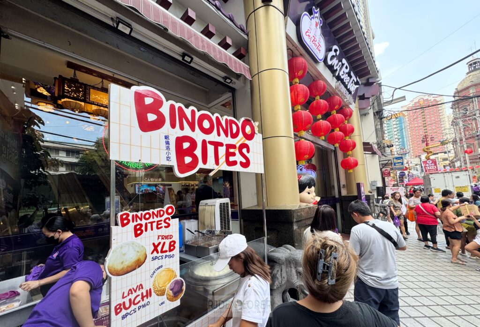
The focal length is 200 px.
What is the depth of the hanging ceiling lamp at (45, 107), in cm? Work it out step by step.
Edges: (36, 105), (54, 108)
Real size ≈ 38.7 cm
Size in the image = √((54 - 36)² + (108 - 105)²) = 18 px
Depth = focal length · real size / size in the image = 200 · 38.7 / 18 = 430.0 cm
